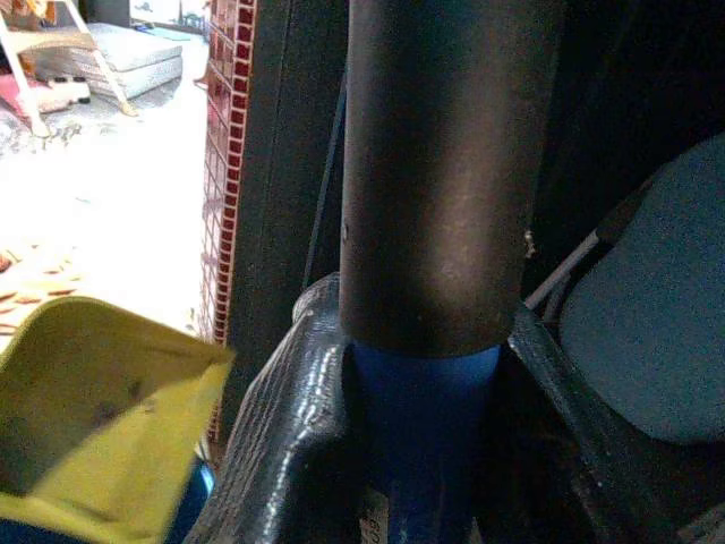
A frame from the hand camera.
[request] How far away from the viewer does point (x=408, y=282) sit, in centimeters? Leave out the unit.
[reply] 5.7
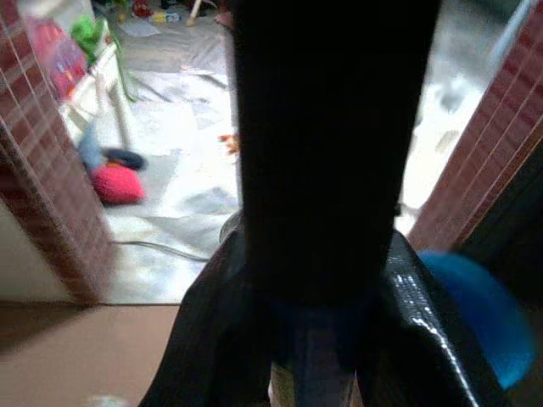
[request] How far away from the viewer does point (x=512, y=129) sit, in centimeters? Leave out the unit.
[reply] 60.5
